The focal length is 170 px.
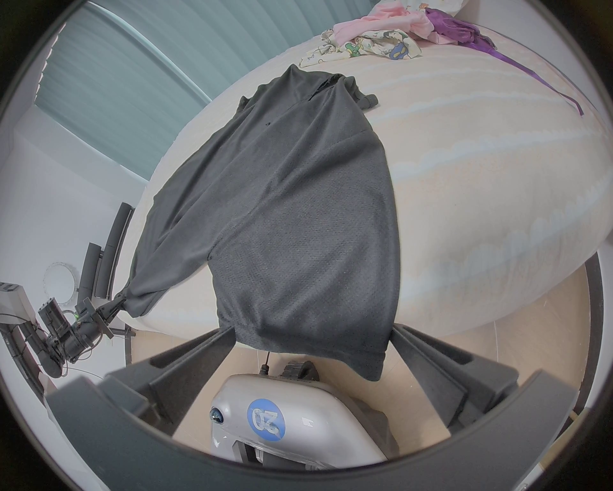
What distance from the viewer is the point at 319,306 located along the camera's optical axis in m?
0.10

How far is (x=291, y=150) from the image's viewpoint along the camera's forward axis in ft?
0.47

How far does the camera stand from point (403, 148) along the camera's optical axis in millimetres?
108

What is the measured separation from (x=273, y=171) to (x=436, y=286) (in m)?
0.17

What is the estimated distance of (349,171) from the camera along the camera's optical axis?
0.11 meters

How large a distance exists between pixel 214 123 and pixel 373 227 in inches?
23.90

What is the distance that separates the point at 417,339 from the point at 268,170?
0.18 meters

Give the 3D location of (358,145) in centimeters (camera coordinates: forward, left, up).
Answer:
(11.6, -4.2, 7.9)

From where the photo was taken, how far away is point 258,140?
0.19 metres

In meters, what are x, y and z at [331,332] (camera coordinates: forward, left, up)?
(0.094, -0.016, -0.053)

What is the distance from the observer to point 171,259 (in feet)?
0.66

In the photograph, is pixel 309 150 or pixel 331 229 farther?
pixel 309 150

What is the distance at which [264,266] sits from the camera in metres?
0.12

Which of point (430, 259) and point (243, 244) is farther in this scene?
point (243, 244)

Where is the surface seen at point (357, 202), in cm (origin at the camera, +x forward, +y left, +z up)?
(10.3, -3.4, 2.8)

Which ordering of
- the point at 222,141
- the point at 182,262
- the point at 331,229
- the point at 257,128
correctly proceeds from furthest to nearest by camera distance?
the point at 222,141
the point at 257,128
the point at 182,262
the point at 331,229

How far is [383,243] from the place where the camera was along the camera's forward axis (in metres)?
0.09

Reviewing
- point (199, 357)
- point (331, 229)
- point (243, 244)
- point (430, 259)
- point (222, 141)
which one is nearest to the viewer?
point (199, 357)

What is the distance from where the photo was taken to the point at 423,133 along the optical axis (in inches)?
4.08

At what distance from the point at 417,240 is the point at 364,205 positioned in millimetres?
39

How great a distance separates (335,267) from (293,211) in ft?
0.17

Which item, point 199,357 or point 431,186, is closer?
point 199,357

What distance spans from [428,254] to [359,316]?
2.10 inches
